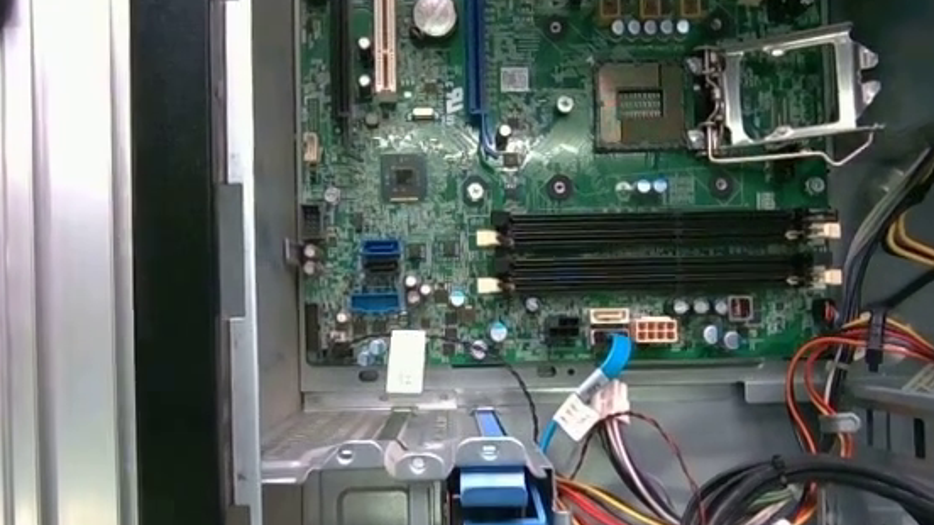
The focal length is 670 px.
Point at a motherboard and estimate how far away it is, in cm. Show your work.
Location: (518, 190)
Endpoints: (300, 135), (787, 130)
Apparent span = √((787 − 300)² + (135 − 130)²) = 487 px
Real span ≈ 22.0 cm
Distance = focal length × real span / apparent span = 670 × 22.0 / 487 = 30.3 cm
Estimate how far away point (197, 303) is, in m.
0.154
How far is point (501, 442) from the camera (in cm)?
16.7
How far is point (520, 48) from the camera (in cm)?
31.2
